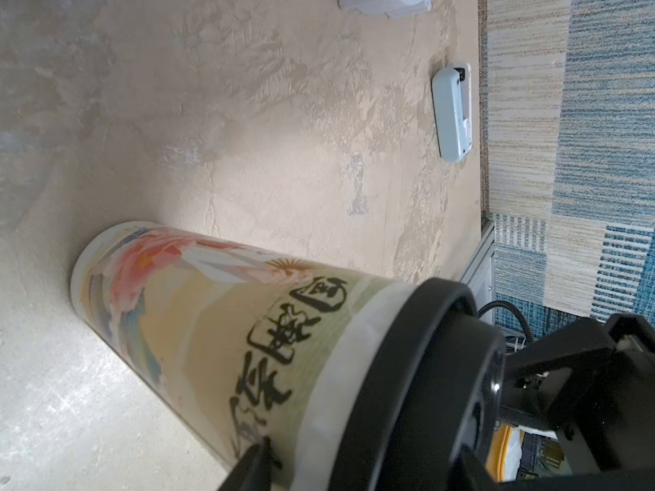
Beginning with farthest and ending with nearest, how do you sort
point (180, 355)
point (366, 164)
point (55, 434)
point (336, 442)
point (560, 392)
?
1. point (366, 164)
2. point (55, 434)
3. point (560, 392)
4. point (180, 355)
5. point (336, 442)

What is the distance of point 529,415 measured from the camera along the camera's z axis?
0.173 meters

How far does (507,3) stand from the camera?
0.487 m

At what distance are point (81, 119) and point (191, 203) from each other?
60mm

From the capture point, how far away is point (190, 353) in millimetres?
116

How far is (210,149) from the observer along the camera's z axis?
0.215 meters

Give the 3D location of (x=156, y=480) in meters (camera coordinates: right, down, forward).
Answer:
(-0.104, 0.136, 0.230)

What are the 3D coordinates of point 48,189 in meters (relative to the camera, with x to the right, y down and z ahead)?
(-0.117, -0.022, 0.168)

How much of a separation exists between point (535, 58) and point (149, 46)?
1.706ft

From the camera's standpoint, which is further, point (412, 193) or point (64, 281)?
point (412, 193)

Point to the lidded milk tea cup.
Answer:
[207,338]

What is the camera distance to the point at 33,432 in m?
0.180

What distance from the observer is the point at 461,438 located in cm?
7.7

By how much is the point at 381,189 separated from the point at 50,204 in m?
0.245

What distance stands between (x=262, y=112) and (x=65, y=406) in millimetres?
181

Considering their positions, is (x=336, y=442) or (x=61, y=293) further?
(x=61, y=293)

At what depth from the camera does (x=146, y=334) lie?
0.135 meters

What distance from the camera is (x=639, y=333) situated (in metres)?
0.157
